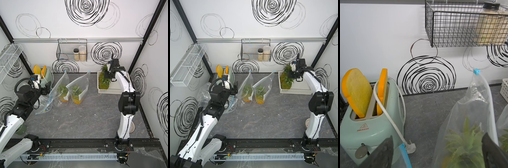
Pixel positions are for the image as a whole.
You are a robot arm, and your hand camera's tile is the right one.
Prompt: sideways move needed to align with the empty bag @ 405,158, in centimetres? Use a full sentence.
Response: The left/right gap between the gripper fingers and the empty bag @ 405,158 measures 8.1 centimetres left.

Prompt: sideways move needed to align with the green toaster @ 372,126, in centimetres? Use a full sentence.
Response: The left/right gap between the gripper fingers and the green toaster @ 372,126 measures 15.3 centimetres left.

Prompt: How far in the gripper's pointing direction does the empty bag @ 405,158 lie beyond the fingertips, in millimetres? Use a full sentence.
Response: The forward offset of the empty bag @ 405,158 from the gripper's fingertips along the gripper's axis is 115 millimetres.

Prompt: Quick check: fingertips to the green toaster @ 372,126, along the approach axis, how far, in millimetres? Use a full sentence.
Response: Measured along the approach axis, the fingertips are short of the green toaster @ 372,126 by 134 millimetres.

